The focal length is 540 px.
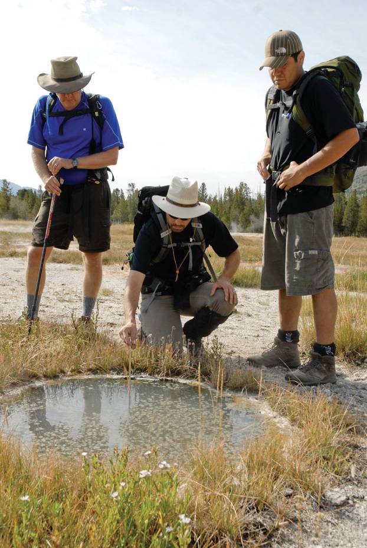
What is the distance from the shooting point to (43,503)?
6.98 feet

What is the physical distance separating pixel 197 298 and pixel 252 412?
1419mm

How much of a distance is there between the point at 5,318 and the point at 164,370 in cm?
234

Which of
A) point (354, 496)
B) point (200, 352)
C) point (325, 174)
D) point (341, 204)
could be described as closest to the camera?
point (354, 496)

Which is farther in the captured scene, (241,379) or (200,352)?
(200,352)

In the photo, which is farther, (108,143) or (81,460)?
(108,143)

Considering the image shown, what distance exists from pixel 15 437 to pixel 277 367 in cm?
232

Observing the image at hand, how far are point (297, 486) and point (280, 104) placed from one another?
271cm

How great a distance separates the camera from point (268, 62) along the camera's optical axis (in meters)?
3.80

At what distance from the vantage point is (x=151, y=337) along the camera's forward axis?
4.57 meters

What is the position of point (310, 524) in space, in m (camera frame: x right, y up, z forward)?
(0.56, -1.10, 2.37)

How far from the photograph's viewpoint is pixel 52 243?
4.98 m

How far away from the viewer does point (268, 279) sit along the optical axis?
4.37 metres

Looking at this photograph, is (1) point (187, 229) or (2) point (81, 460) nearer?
(2) point (81, 460)

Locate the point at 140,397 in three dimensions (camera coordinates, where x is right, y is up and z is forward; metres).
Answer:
(-0.29, -0.85, 3.70)

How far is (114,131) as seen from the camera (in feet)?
16.0

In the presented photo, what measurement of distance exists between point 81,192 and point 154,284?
108cm

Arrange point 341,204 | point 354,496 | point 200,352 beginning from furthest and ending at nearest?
point 341,204
point 200,352
point 354,496

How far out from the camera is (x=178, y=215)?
411 cm

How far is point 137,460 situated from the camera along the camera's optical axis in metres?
2.58

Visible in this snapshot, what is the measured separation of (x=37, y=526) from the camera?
2025 mm

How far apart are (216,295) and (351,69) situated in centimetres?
202

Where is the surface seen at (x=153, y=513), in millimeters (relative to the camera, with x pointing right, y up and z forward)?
(-116, -933, 2094)
